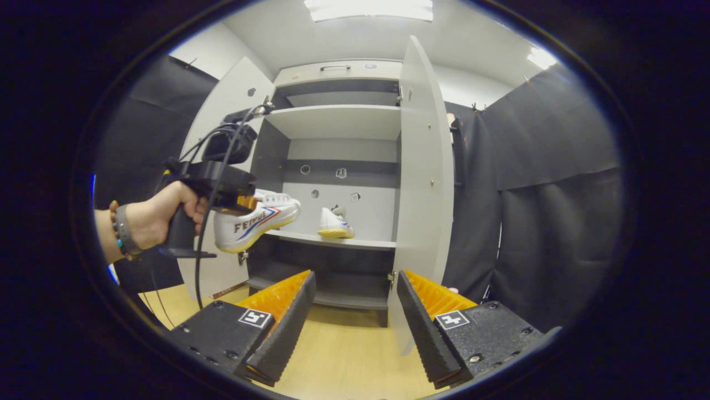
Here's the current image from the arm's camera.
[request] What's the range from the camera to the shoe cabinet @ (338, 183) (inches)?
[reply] 29.5 in.
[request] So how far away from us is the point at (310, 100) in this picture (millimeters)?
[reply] 645 mm.
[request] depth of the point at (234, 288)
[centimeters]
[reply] 51.7 cm.
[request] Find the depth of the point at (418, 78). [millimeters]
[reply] 260 mm.
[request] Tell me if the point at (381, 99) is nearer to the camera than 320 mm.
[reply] No.
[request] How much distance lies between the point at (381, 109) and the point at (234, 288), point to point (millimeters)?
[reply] 929 mm.
